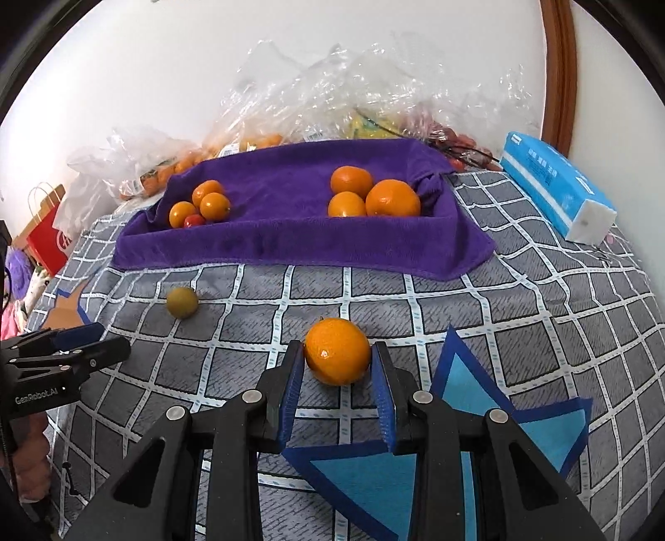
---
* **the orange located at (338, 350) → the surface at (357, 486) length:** 0.063 m.
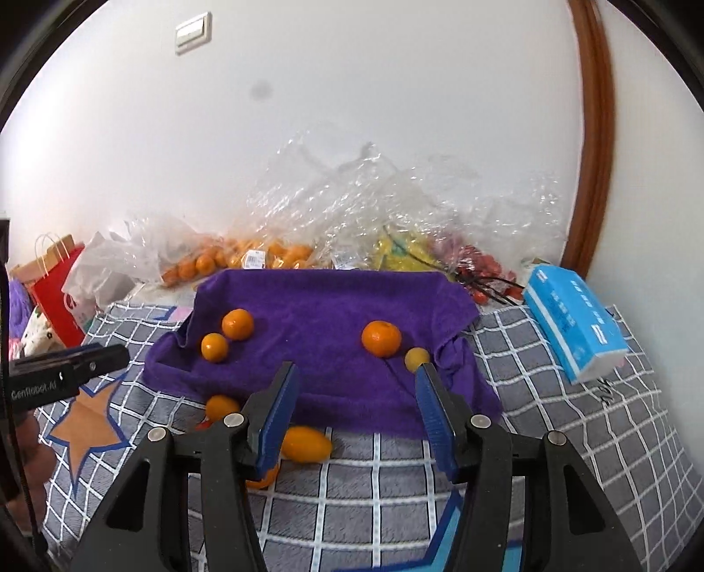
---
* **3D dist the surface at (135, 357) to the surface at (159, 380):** 0.100 m.
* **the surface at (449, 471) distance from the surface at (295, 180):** 0.432 m.
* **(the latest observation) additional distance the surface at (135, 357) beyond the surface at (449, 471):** 0.223 m.
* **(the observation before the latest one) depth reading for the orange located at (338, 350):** 0.107 m.
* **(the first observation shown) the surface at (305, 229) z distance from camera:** 0.175 m.
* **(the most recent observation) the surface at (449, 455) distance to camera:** 0.066 m.
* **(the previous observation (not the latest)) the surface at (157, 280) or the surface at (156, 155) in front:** The surface at (157, 280).
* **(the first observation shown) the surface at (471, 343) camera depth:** 0.129 m.
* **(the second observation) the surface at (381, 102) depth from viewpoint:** 0.368 m.
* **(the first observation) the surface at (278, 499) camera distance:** 0.080 m.
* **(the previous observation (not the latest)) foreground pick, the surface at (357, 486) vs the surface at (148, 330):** The surface at (357, 486).
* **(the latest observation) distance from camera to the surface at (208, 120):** 0.382 m.
